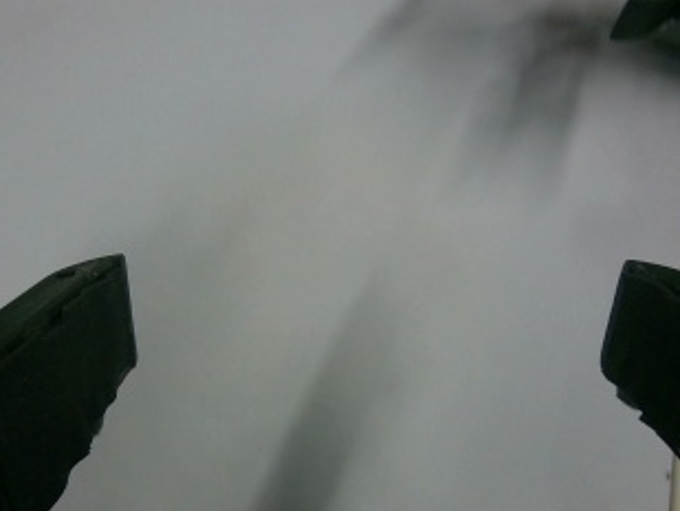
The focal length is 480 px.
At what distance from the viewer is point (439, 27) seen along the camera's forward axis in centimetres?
29.9

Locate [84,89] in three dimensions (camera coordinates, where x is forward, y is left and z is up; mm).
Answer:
(226, 123, 80)

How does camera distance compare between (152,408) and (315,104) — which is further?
(315,104)

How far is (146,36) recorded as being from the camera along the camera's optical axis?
25.0 centimetres

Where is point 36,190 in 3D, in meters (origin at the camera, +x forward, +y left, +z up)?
(0.196, 0.128, 0.027)

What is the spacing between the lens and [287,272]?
0.20 meters

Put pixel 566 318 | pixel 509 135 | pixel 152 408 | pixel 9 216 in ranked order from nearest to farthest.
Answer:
pixel 152 408
pixel 9 216
pixel 566 318
pixel 509 135

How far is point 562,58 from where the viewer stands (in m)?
0.31

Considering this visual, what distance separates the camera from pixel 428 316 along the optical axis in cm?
20.4

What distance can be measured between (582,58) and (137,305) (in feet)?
1.00

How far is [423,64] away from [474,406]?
0.19 metres

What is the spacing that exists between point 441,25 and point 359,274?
0.609ft

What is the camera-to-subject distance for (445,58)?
286mm

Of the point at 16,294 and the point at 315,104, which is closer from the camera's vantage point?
the point at 16,294

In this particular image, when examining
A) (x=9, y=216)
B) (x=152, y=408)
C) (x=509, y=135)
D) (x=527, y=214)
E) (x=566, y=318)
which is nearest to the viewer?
(x=152, y=408)

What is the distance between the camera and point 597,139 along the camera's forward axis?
27.8cm

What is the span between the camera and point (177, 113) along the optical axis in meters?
0.23

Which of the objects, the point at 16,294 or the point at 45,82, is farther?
the point at 45,82

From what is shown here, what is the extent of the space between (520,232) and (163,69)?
0.20 meters

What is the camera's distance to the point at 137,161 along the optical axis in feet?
0.69

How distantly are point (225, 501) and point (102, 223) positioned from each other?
4.68 inches

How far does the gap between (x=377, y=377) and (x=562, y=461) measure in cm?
7.8

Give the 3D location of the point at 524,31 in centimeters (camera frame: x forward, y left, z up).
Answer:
(31.2, -11.9, 14.4)
